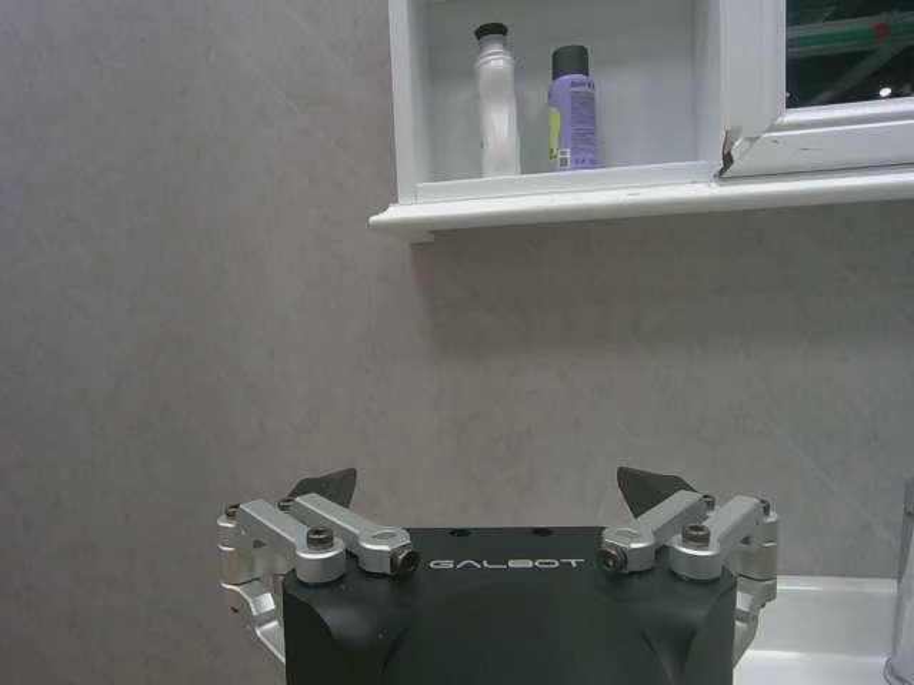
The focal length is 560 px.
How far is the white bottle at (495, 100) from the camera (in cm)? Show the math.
Actual size ≈ 3.3 cm
Opposite edges: (478, 101), (515, 99)
Apparent size = √((515 - 478)² + (101 - 99)²) = 37 px
Distance = focal length × actual size / apparent size = 560 × 3.3 / 37 = 49.9 cm
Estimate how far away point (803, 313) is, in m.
0.533
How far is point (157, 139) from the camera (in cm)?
63.0
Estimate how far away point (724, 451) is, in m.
0.557
